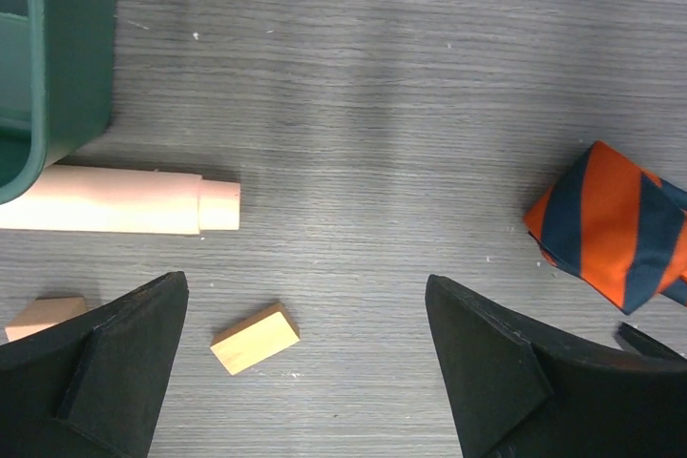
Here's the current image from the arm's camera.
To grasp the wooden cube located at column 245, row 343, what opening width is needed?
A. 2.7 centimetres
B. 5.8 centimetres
A
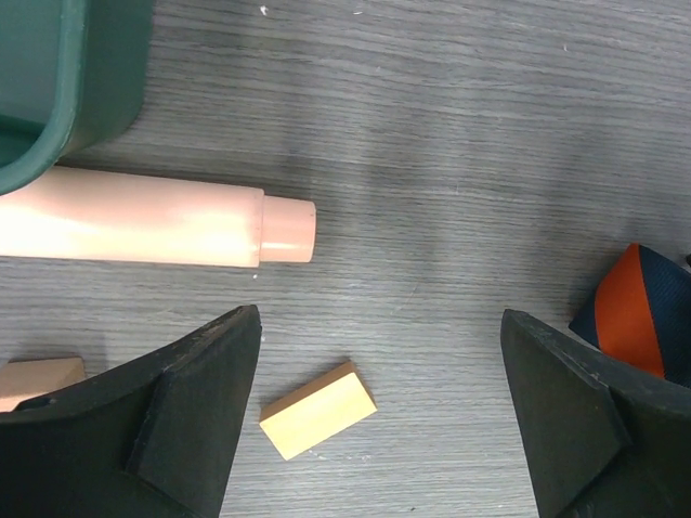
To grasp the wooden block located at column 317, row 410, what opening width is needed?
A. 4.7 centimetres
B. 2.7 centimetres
B
